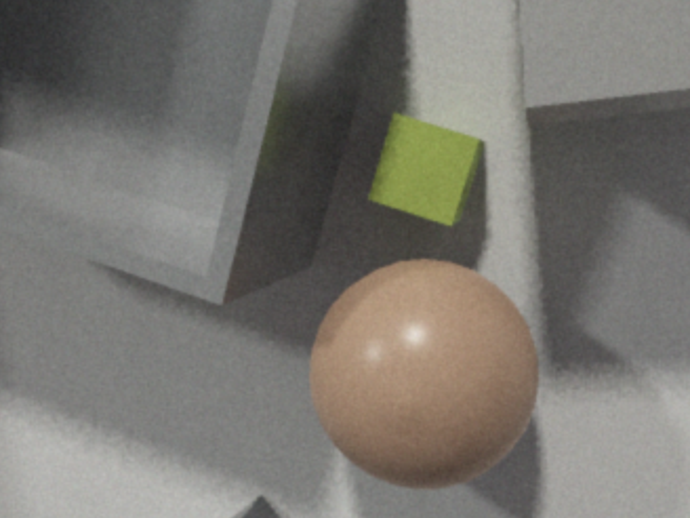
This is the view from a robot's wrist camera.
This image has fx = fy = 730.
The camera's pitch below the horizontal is 74 degrees.
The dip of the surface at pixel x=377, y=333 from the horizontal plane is 36 degrees.
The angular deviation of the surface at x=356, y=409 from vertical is 66 degrees.
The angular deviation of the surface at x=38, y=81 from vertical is 90 degrees.
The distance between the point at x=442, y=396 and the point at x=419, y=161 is 6.1 centimeters.
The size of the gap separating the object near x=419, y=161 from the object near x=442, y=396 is 0.9 centimeters.
